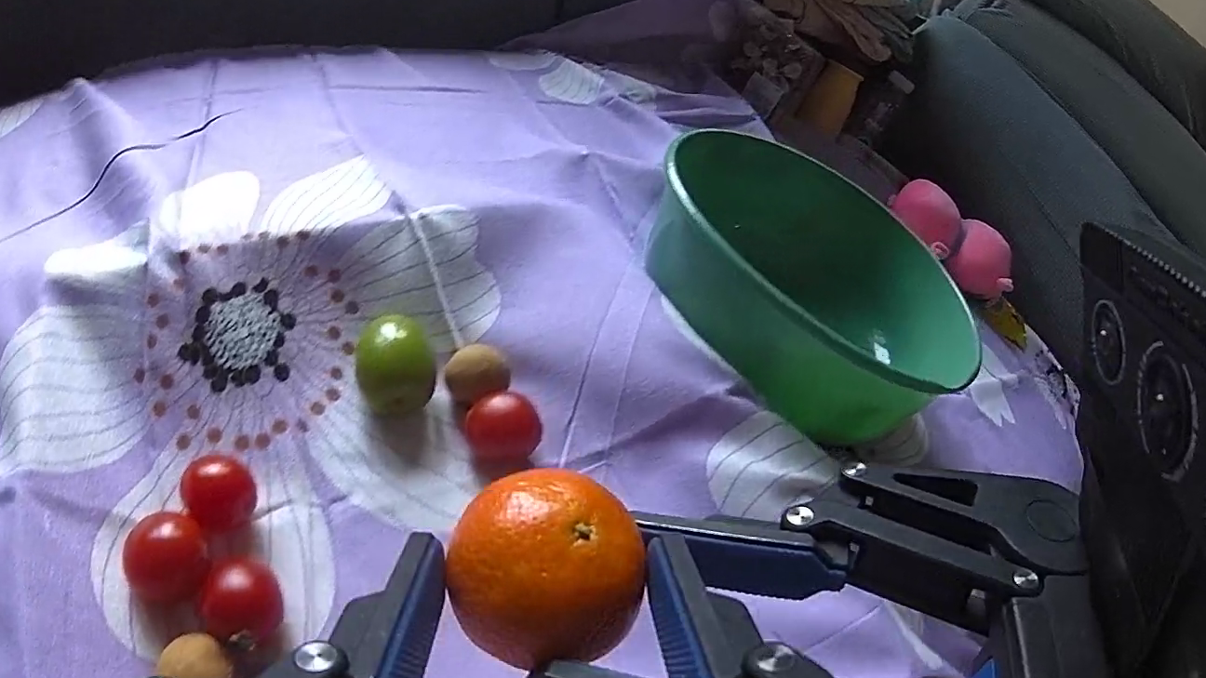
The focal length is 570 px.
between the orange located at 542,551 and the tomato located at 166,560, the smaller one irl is the tomato.
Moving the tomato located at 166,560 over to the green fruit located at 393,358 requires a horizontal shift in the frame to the right.
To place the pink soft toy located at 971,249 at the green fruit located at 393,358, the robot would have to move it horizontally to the left in the image.
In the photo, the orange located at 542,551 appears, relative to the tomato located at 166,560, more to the right.
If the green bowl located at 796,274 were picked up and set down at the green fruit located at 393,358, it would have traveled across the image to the left.
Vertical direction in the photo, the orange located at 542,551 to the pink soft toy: up.
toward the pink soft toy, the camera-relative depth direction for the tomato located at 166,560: farther
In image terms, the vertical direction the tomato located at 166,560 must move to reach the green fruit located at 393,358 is up.
